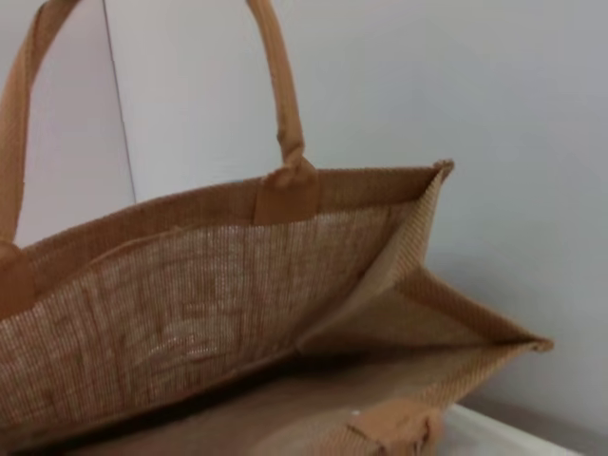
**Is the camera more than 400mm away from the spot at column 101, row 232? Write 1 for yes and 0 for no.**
0

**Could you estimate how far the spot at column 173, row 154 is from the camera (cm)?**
85cm

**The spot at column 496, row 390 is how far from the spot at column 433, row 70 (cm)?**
27cm

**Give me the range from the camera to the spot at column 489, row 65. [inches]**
17in

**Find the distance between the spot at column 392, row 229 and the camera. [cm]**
40cm

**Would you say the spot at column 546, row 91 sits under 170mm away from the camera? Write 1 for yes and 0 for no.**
0

